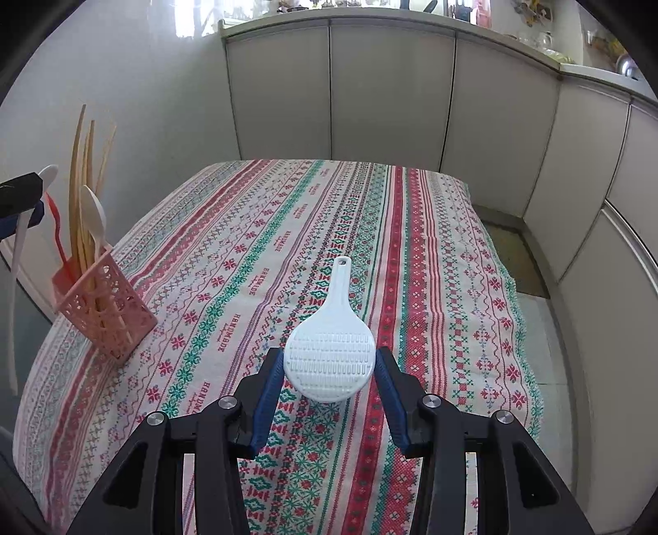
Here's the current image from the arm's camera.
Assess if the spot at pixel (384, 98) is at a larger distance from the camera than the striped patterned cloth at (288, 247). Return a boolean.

true

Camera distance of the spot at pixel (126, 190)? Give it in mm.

about 468 millimeters

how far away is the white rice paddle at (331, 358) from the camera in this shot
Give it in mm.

about 120 millimeters

